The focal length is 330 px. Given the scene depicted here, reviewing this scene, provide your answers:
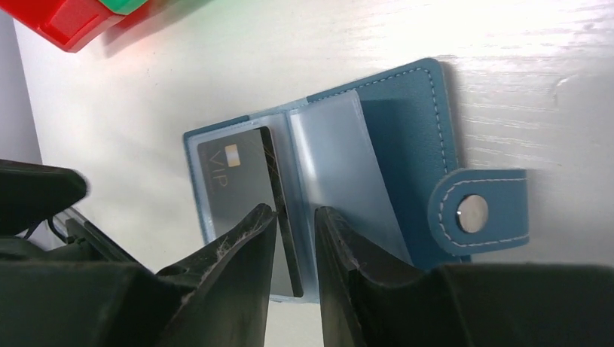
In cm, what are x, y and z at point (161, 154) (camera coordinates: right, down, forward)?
(-11.8, -1.5, 25.9)

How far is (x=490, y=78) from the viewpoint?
4.08 inches

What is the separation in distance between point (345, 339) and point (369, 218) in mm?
64

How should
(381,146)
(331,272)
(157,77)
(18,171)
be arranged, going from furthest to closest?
1. (157,77)
2. (18,171)
3. (381,146)
4. (331,272)

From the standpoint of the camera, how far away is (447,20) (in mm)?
108

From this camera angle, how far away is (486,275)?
0.110ft

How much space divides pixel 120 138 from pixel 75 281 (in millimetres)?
321

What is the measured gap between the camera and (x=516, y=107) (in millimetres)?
101

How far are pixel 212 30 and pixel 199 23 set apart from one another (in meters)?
0.01

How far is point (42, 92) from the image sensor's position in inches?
18.64

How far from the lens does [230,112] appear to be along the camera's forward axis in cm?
19.2

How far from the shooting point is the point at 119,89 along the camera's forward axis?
0.950ft

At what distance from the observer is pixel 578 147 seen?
0.306ft

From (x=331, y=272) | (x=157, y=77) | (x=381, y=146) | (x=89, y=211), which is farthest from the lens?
(x=89, y=211)

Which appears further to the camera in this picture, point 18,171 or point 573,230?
point 18,171

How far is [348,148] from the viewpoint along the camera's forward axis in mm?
128

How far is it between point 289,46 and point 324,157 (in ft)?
0.19

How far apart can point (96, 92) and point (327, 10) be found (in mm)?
297

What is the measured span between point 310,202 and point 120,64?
235 mm

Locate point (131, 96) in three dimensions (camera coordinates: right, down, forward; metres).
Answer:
(-0.152, -0.066, 0.275)

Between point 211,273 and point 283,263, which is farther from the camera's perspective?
point 283,263

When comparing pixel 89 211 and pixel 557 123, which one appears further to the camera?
pixel 89 211

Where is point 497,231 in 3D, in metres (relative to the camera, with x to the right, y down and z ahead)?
(0.058, 0.018, 0.099)
